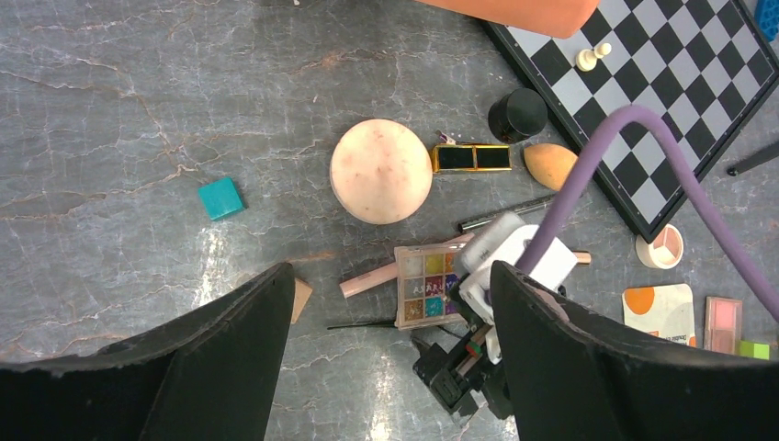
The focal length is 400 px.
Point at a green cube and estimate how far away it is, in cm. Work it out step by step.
Pixel: (220, 197)
Endpoints: (204, 206), (237, 192)
Apparent span = √((237 - 204)² + (206 - 192)²) = 36 px
Actual span ≈ 2.5 cm
Distance from the camera = focal length · actual span / apparent span = 400 · 2.5 / 36 = 27.8 cm
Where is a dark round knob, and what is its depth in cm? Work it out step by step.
Pixel: (517, 112)
Endpoints: (491, 129), (544, 102)
Apparent span = √((544 - 491)² + (129 - 102)²) = 59 px
Actual span ≈ 5.3 cm
Distance from the camera = focal length · actual span / apparent span = 400 · 5.3 / 59 = 35.9 cm
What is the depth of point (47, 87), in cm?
28.1
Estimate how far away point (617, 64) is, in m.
0.409
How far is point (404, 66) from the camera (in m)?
0.363
